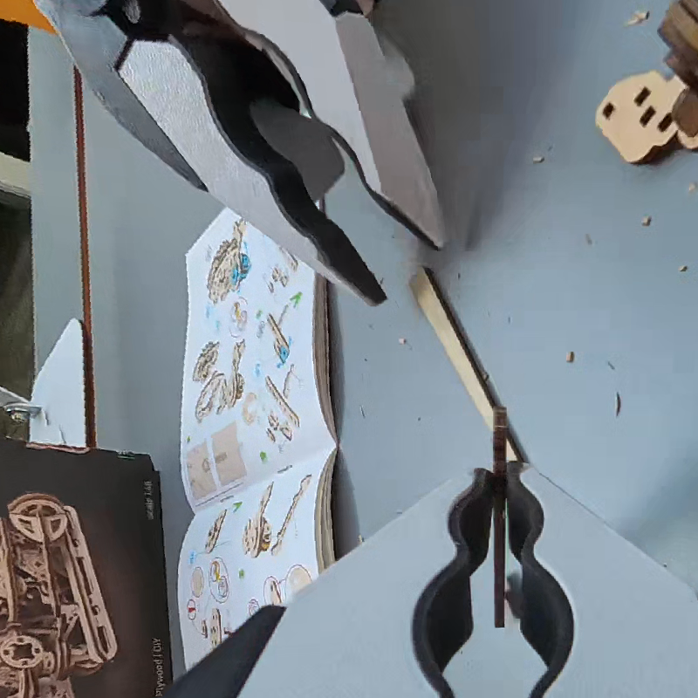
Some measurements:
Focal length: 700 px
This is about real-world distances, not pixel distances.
The vector from the point at (302, 35) to the point at (305, 302) has a length of 10.8 cm.
Judging by eye, the point at (305, 302) is 31.6 cm from the camera.
The distance between the lens and the point at (534, 143) is 22.6 cm.
Of the point at (653, 637) and the point at (101, 593), the more distant from the viewpoint is the point at (101, 593).
Between the point at (302, 35) and the point at (400, 632), the greater distance from the camera belongs to the point at (302, 35).
The picture puts the point at (151, 270) at a depth of 50.8 cm.
Straight-line distance, the point at (534, 143) to the point at (101, 593): 31.8 cm.
